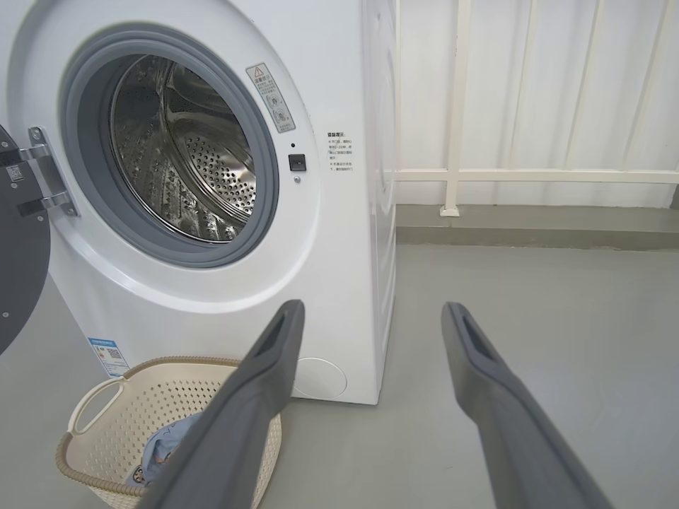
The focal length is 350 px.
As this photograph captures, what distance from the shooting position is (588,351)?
0.683 meters

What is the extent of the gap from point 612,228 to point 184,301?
1196 mm

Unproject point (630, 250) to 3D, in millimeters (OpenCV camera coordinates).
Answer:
(912, -12, 1027)

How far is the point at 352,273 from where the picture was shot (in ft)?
1.583

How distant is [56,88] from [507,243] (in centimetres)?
115.3

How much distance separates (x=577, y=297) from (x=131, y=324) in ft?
3.266

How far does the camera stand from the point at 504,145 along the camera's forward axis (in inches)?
42.41

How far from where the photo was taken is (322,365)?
580mm

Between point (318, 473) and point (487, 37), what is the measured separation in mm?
1133

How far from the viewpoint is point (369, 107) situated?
15.83 inches

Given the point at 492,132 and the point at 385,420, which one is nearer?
the point at 385,420

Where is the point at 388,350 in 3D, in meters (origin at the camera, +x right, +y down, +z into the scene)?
(0.106, 0.207, 0.752)

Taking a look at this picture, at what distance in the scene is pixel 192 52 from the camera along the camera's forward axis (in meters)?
0.409

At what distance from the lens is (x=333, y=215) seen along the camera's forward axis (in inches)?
17.67

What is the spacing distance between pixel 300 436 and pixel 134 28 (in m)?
0.623

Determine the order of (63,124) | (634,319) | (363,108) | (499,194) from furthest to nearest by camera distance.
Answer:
(499,194)
(634,319)
(63,124)
(363,108)

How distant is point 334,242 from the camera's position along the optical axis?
468mm

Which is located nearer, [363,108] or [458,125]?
[363,108]

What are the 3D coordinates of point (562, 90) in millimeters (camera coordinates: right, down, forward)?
(651, -479, 968)

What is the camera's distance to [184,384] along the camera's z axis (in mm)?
628

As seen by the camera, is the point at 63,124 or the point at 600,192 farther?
the point at 600,192

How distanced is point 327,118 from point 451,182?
819 millimetres

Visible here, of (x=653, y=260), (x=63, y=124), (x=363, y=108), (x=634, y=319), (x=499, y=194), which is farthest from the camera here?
(x=499, y=194)
